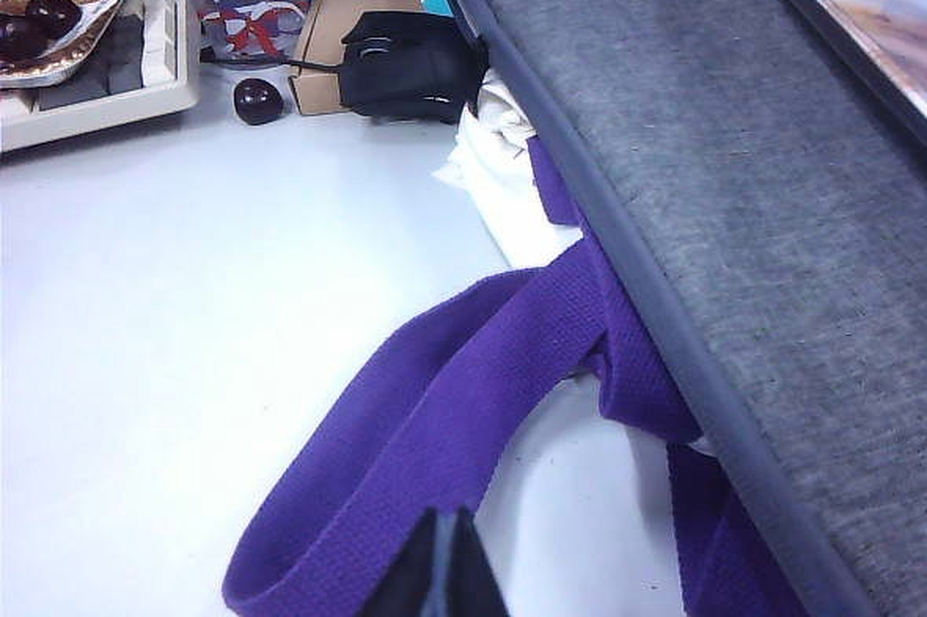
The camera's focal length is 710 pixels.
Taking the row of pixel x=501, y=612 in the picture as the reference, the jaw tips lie above it.
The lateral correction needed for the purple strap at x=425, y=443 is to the left.
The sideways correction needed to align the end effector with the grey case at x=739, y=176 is 77 mm right.
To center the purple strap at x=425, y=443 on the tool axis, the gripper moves 18 mm left and 76 mm down.
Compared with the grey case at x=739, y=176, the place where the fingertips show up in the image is lower.
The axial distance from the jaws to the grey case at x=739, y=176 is 141 mm.
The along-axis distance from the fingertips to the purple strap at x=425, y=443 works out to 82 mm.
